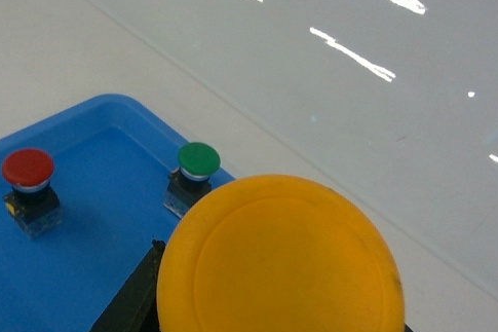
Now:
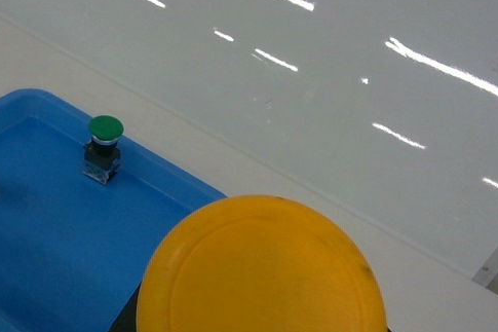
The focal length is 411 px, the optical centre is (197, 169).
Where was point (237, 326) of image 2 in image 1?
moved
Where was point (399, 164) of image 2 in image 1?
out of view
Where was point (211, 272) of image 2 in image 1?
moved
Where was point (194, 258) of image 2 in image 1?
moved
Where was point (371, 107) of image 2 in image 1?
out of view
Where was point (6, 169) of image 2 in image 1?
[78, 189]
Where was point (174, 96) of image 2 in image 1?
[277, 115]
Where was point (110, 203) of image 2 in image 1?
hidden
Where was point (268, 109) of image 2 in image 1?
[396, 147]
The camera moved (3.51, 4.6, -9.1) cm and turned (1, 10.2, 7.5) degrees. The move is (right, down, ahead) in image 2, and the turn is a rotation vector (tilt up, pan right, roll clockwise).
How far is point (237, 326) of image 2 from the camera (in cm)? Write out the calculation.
In image 1: it moved, so can't triangulate
Estimated depth ≈ 6.3 cm
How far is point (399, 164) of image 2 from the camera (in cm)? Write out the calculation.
In image 1: out of view, so can't triangulate
Estimated depth ≈ 55.2 cm
